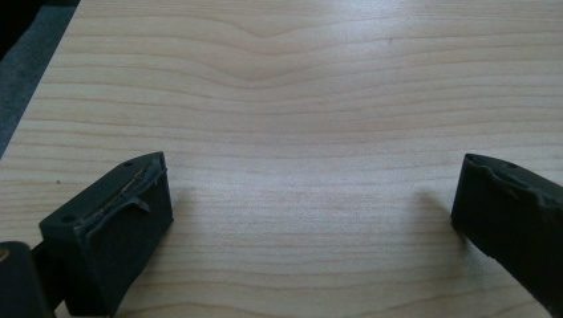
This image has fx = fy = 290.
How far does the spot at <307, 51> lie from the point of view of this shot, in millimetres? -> 127 millimetres
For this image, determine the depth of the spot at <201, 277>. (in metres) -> 0.090 metres
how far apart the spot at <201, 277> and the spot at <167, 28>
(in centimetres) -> 11.1 centimetres
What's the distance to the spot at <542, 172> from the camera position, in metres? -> 0.102 metres
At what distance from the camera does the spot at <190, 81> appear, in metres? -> 0.121 metres
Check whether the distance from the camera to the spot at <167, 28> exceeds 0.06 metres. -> yes
